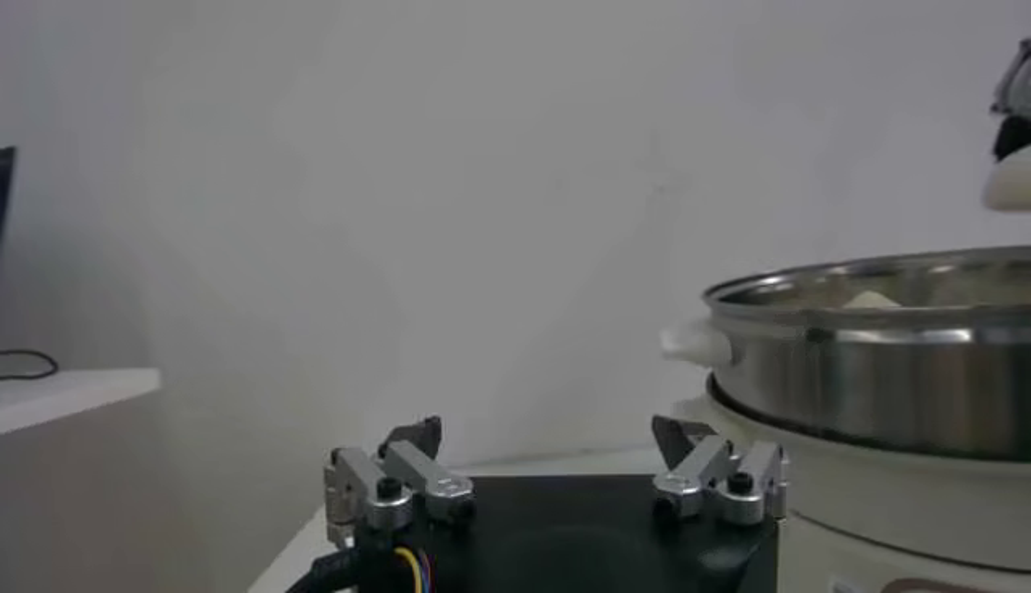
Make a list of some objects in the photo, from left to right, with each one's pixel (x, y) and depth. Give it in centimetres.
- black monitor: [8, 160], 57.9 cm
- white shelf: [24, 403], 37.8 cm
- white shelf: [310, 543], 54.6 cm
- white electric cooker: [861, 519], 27.6 cm
- silver steamer pot: [927, 353], 24.0 cm

